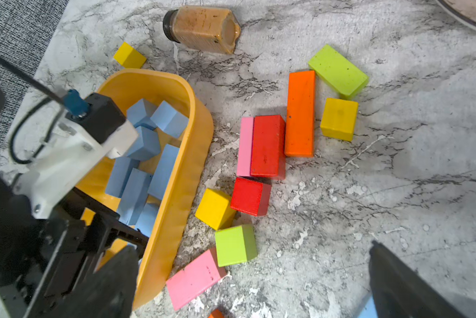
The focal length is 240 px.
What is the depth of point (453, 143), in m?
0.216
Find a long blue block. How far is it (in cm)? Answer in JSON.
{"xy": [124, 164], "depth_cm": 32.6}
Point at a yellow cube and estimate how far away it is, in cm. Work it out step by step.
Pixel: (339, 116)
Endpoints: (322, 116), (355, 121)
Size in pixels = √((355 - 322)² + (121 - 116)²) = 33 px
Actual size ≈ 3.0 cm
Distance = focal length · actual size / size in pixels = 240 · 3.0 / 33 = 21.8 cm
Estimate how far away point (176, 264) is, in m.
0.274
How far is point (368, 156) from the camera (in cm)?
23.8
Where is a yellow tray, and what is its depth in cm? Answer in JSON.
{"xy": [129, 86], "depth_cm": 31.9}
